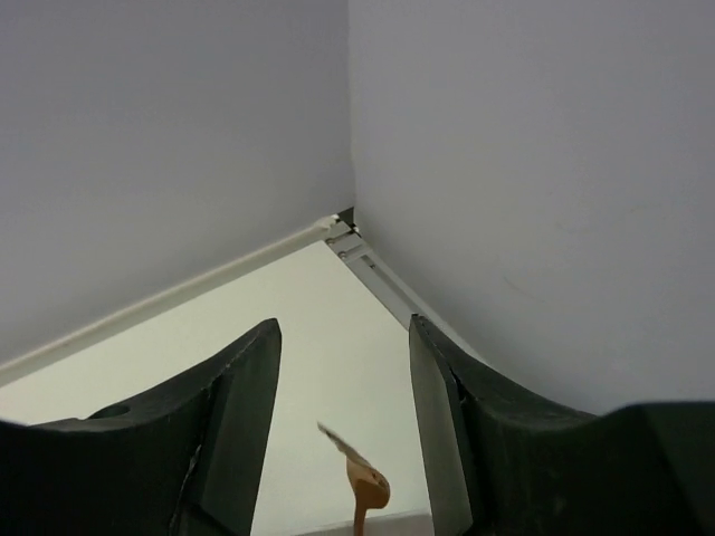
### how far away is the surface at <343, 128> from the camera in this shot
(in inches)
Maybe 19.8 in.

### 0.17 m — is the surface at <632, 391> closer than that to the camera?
no

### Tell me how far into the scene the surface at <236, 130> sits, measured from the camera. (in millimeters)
I'd say 433 mm.

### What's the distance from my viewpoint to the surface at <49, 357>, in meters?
Somewhere near 0.438 m.

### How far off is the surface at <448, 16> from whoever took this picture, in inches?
Roughly 12.5 in.

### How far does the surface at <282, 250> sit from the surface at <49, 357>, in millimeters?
Around 263 mm, point to point.

